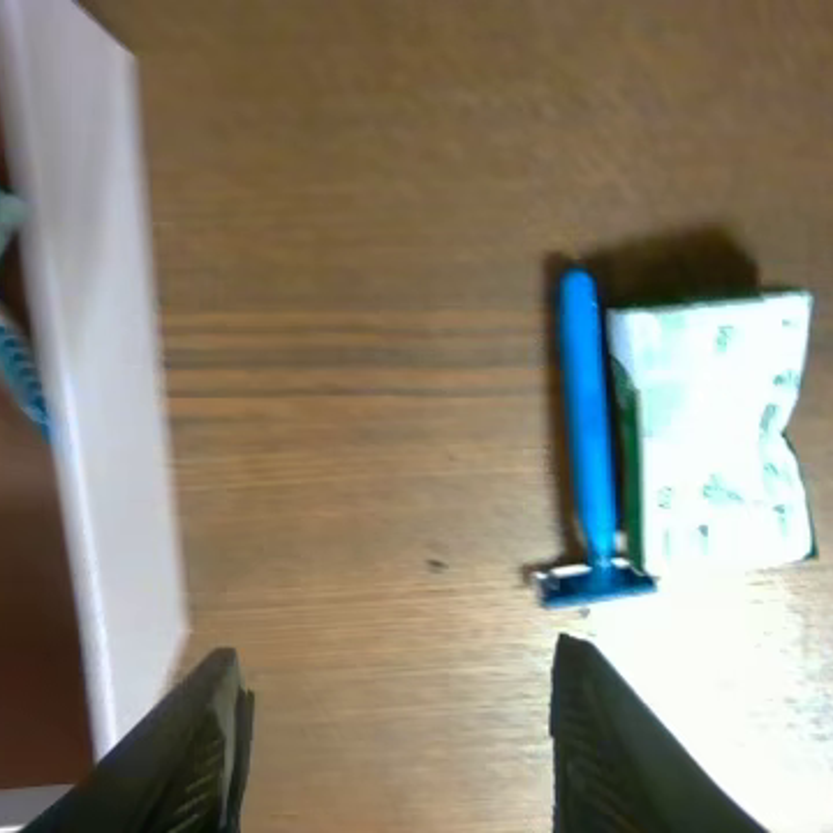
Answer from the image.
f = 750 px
Q: My fingers vs the blue handle at x=584, y=345: how far apart, left to right, in inches?
A: Right by 2.6 inches
Q: What distance along the pointing axis separates the jaws from the blue handle at x=584, y=345, in inches?
A: Approximately 6.0 inches
